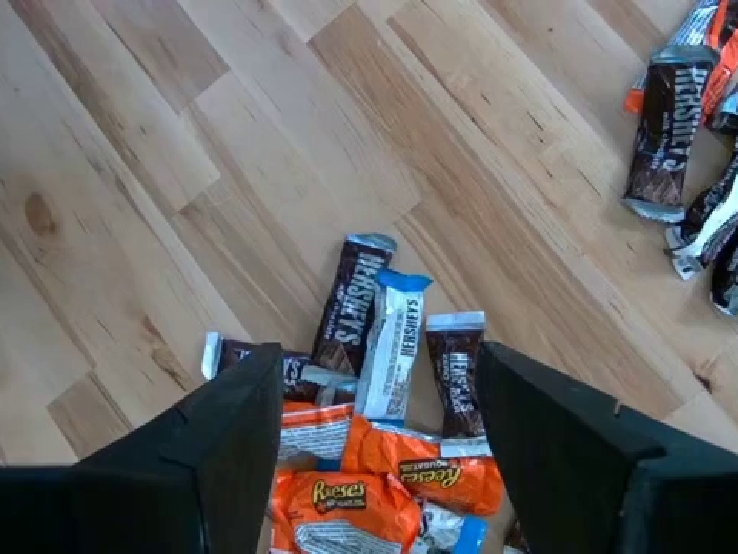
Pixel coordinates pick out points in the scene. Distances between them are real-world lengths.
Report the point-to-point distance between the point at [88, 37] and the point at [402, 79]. They're about 20.6 centimetres apart.
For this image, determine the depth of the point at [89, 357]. Close to 29.7 centimetres.
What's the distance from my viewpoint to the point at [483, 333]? It's roughly 26.8 centimetres from the lens.
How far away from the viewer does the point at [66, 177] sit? Roughly 30.6 centimetres from the viewpoint.
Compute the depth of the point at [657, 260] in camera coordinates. Roughly 27.4 centimetres from the viewpoint.
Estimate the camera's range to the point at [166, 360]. Maybe 29.3 centimetres.
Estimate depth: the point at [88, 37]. About 31.2 centimetres from the camera.
